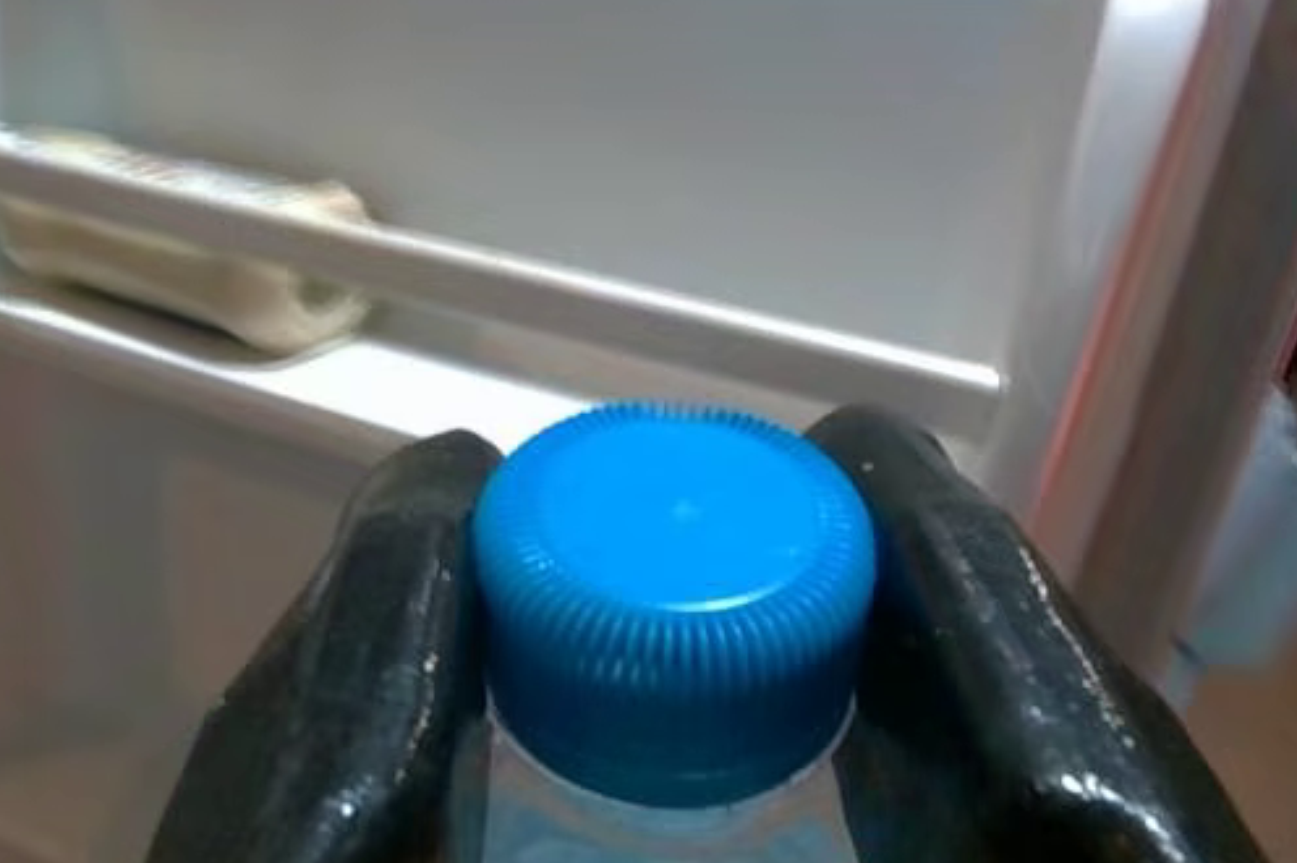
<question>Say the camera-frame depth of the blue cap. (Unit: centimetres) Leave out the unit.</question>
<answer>7.1</answer>
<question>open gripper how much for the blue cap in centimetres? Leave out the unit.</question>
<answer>2.5</answer>
